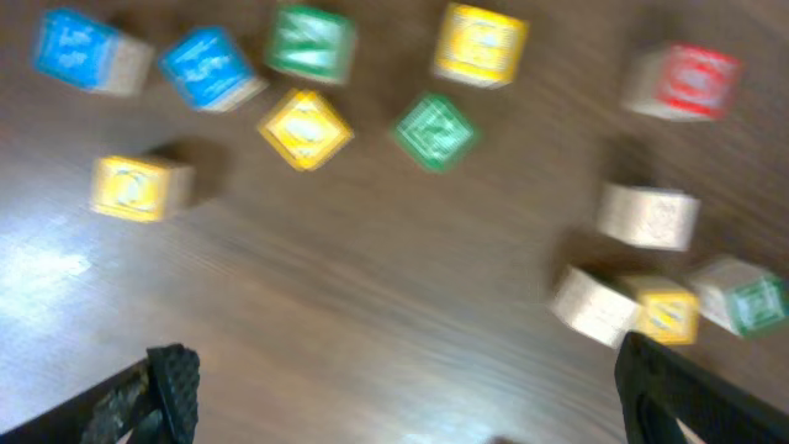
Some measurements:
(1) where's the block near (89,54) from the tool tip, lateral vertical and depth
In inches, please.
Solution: Left: 5.9 inches, up: 2.4 inches and forward: 5.6 inches
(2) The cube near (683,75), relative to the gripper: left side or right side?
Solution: Right
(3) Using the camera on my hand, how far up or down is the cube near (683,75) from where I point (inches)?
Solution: Up: 2.0 inches
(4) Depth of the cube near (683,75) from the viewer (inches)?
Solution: Roughly 8.0 inches
